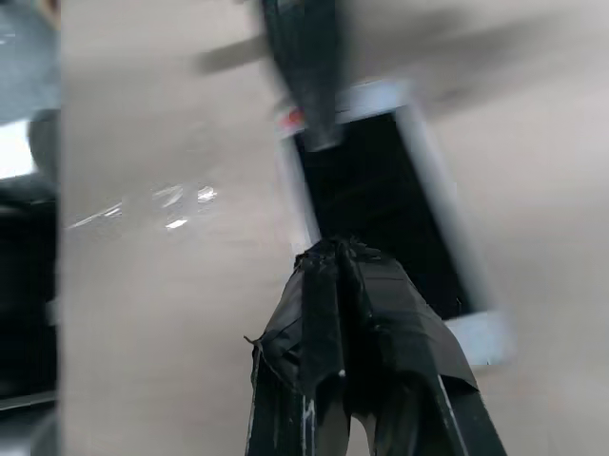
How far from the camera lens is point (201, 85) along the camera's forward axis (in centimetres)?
16.9

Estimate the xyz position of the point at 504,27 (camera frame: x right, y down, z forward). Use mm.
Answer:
(90, -89, 163)

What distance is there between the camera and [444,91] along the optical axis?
0.153m

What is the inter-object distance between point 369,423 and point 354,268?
28 mm

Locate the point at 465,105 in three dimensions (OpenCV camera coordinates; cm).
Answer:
(6.7, -5.0, 15.1)

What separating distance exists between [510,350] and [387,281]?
0.076 m

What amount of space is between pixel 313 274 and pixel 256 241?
0.231 ft

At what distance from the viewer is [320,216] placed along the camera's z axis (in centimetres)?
14.0

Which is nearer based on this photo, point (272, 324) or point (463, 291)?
point (272, 324)

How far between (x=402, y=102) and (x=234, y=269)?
0.308 feet

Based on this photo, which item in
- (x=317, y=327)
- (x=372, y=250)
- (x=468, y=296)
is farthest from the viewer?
(x=468, y=296)

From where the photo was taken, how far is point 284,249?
13.8 cm

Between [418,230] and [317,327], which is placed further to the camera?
[418,230]

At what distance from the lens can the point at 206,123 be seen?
0.162 metres

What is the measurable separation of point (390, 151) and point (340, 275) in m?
0.083

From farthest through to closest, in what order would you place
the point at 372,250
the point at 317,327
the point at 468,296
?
the point at 468,296 → the point at 372,250 → the point at 317,327

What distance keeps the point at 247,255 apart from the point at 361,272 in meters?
0.074

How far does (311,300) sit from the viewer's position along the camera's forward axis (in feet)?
0.217

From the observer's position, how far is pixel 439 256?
131mm

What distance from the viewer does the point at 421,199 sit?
138 millimetres

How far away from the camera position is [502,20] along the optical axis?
0.165m

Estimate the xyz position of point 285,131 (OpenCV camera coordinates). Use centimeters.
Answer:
(-0.5, -3.9, 15.1)

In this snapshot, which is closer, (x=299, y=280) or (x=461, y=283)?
(x=299, y=280)
